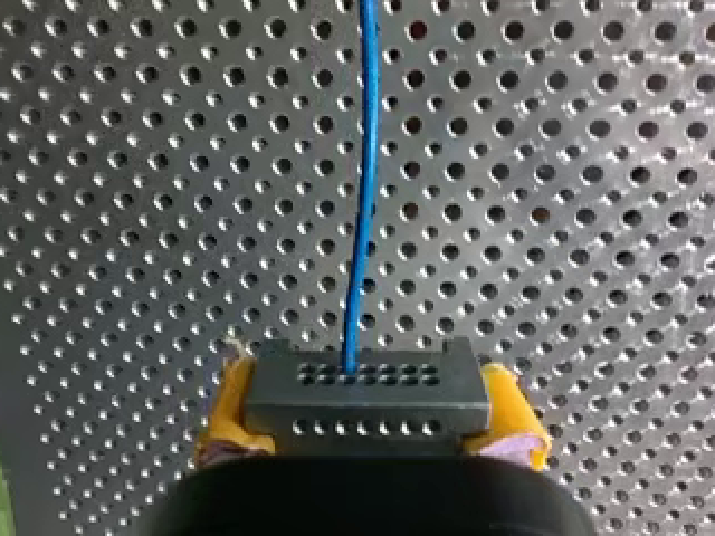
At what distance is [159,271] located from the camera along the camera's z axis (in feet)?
1.134

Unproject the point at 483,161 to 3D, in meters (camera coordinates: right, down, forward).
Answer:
(0.057, -0.048, 0.305)

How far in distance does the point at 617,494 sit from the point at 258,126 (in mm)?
276

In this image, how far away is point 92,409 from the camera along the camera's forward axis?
387 mm

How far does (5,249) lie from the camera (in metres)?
0.355

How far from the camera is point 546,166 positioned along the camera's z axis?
11.99 inches

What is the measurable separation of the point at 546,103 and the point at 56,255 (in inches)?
9.90

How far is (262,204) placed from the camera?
1.067 feet

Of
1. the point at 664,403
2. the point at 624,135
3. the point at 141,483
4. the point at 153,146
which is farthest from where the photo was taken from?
the point at 141,483

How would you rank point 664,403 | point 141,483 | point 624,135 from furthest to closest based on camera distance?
1. point 141,483
2. point 664,403
3. point 624,135

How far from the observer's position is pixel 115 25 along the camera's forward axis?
0.301 meters

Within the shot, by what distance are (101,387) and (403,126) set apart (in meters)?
0.226

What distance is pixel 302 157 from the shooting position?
1.030 ft

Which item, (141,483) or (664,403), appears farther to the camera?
(141,483)

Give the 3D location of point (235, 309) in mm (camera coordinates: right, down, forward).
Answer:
(-63, 22, 349)

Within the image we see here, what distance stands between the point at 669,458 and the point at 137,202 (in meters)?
0.304

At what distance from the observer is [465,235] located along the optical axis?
0.319 metres

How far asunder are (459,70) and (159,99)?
5.35 inches

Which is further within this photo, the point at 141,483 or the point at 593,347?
the point at 141,483

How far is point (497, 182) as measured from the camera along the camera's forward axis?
30.8 cm

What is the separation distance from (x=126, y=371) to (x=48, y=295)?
58mm

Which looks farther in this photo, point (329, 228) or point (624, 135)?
point (329, 228)

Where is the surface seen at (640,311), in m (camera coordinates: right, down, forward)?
(0.136, 0.021, 0.324)
